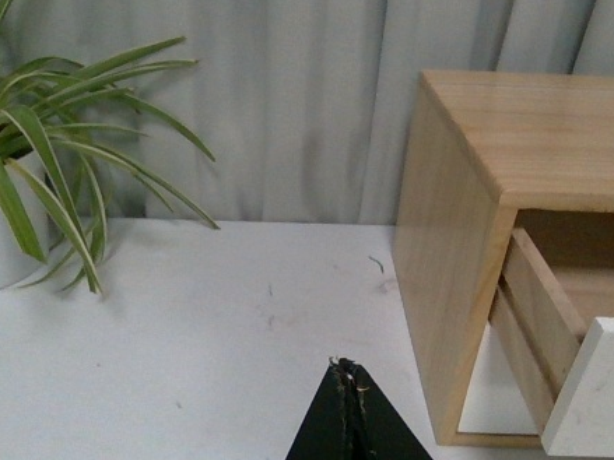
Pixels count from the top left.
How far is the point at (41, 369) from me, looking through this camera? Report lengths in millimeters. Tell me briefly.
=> The distance from the camera to the point at (41, 369) is 456 millimeters.
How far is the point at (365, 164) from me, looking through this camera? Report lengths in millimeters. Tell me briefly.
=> The distance from the camera to the point at (365, 164) is 641 millimeters.
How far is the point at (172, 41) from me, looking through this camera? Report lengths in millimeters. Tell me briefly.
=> The distance from the camera to the point at (172, 41) is 561 millimeters.
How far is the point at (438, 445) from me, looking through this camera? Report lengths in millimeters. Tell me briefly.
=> The distance from the camera to the point at (438, 445) is 412 millimeters.
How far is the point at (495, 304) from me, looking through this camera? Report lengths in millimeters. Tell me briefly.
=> The distance from the camera to the point at (495, 304) is 343 millimeters.
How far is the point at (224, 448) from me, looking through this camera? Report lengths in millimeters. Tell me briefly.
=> The distance from the camera to the point at (224, 448) is 401 millimeters.
